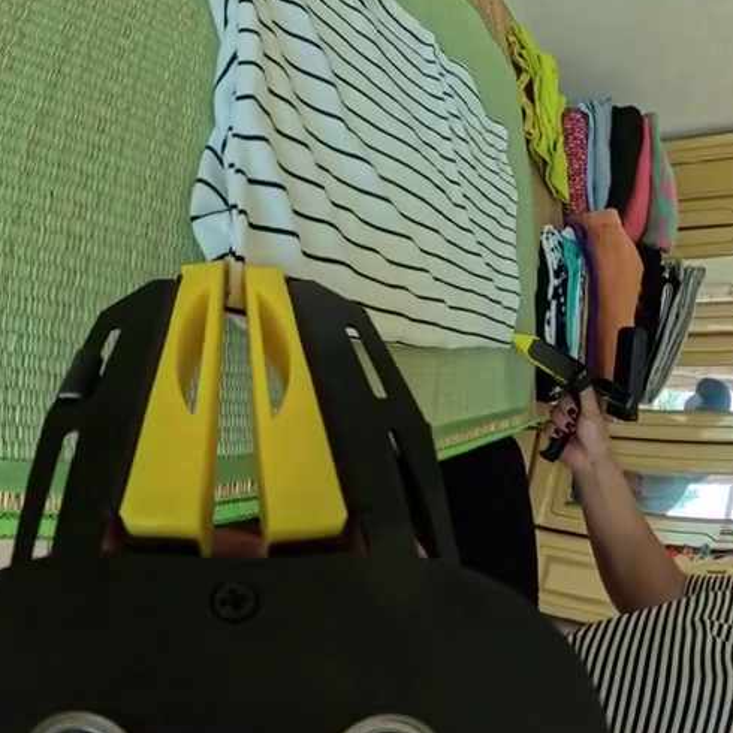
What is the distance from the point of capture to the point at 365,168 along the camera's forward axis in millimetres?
426

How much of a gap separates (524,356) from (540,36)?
3.849 ft

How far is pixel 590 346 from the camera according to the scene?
1.189 metres

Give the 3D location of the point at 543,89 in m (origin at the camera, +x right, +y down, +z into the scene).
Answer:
(0.585, -0.764, 1.063)

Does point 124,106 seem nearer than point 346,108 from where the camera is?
Yes

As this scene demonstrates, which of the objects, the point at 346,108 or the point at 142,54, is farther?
the point at 346,108

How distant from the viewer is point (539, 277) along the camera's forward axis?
3.879 feet

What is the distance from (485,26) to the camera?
0.844 meters

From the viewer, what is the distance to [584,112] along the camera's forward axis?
4.614 feet

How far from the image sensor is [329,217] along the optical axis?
370 mm

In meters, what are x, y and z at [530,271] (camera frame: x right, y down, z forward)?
(0.418, -0.217, 1.034)

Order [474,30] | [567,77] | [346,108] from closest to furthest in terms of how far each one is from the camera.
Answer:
[346,108] → [474,30] → [567,77]

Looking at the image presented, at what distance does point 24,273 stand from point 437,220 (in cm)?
50.5

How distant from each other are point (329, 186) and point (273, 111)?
0.322ft

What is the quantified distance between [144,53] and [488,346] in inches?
25.60

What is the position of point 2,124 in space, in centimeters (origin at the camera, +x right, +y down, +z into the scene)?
(-20.3, -13.6, 15.2)

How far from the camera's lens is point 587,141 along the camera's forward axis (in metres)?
1.426

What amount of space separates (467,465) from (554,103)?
3.634 feet

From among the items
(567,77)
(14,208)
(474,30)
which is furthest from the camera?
(567,77)

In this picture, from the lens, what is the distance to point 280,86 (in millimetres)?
306

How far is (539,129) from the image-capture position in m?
1.049

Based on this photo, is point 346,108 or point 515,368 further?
point 515,368

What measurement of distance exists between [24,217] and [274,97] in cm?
22.6
